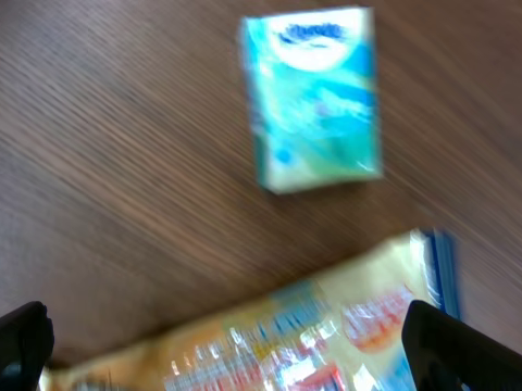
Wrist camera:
1. what's the side-to-side gap from the fingers to the packet seen at column 308, row 54
Right by 3.4 cm
2. How much do I need to move up or down, in my own frame, to center the gripper on the packet seen at column 308, row 54?
Up by 6.1 cm
